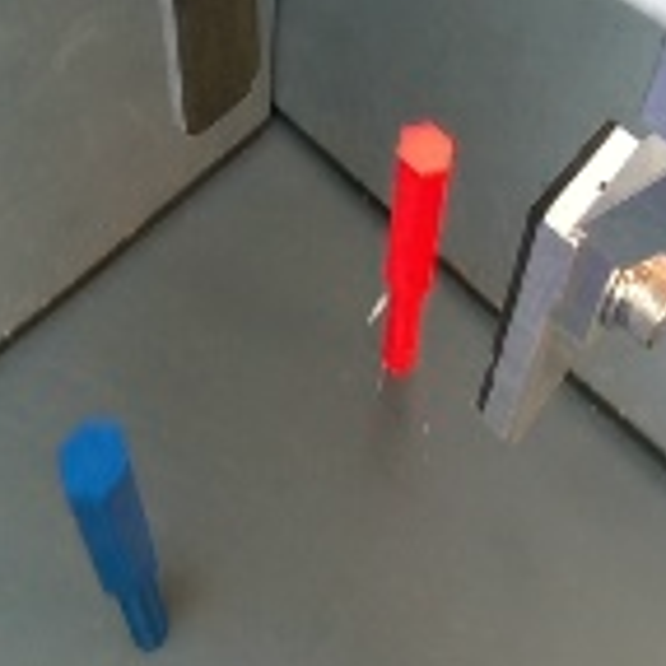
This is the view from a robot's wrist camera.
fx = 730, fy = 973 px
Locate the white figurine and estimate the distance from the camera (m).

I'd need a view that shows the white figurine, and this one doesn't.

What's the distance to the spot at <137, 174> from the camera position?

It's roughly 0.392 m from the lens.

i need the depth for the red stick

Estimated at 0.303 m.

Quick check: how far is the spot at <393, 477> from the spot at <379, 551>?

Roughly 0.029 m in a straight line.

